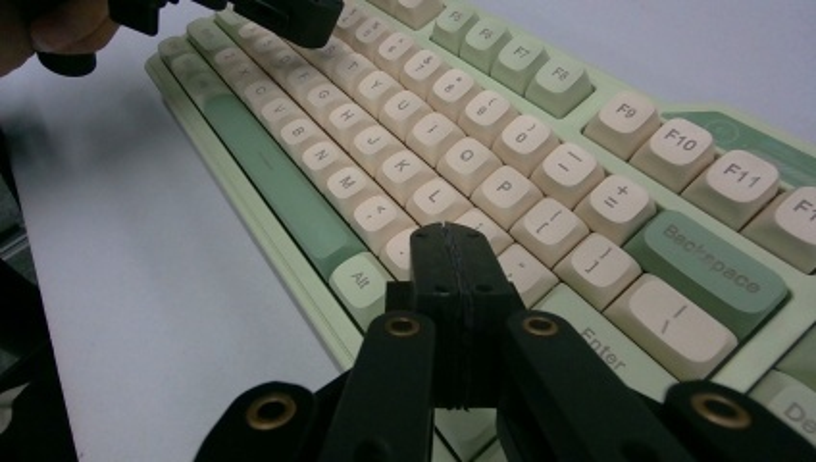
* **the key at [682, 335] width (real) (centimeters):** 1.7
* **Euclidean the key at [682, 335]–the green space bar at [324, 235] (centimeters):** 11.0
